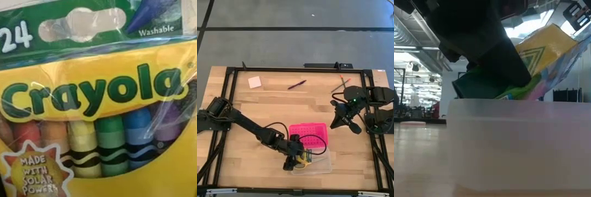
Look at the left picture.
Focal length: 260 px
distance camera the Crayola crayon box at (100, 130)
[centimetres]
7.1 cm

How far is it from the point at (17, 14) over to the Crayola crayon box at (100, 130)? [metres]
0.050 m

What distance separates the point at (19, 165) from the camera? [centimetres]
7.3 cm

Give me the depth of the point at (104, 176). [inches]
2.9 in

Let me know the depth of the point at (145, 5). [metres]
0.089 m

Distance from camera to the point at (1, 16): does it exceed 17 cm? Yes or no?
no

